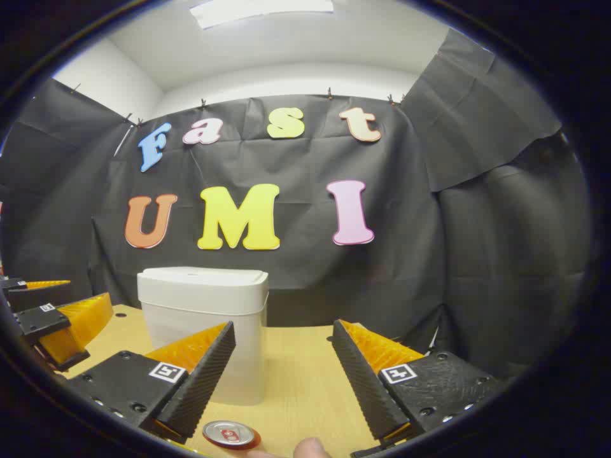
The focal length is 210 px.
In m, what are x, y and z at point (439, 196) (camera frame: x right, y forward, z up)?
(0.622, 0.777, 0.172)

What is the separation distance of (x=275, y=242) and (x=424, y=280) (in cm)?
67.0

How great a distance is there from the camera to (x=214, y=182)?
84.6cm

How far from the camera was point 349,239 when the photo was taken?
0.773 meters

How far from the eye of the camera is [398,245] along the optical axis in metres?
0.789

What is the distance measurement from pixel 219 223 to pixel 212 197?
0.144 metres

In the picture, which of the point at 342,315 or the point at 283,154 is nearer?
the point at 342,315

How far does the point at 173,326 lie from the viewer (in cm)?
21.3

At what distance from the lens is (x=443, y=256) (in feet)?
2.476

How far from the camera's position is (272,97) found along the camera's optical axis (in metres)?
0.988

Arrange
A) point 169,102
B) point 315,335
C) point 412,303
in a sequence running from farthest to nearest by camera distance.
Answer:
point 169,102 > point 412,303 > point 315,335

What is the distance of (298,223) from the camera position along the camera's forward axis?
81.5 centimetres

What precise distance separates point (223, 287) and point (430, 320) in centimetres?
94.0

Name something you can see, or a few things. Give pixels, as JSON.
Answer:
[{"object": "silver-topped red pop can", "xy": [231, 434]}]

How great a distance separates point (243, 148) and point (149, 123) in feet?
2.952

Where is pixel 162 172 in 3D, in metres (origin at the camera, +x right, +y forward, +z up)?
(-0.750, 0.845, 0.354)

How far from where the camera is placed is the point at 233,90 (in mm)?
1327

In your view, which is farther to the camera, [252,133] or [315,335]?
[252,133]
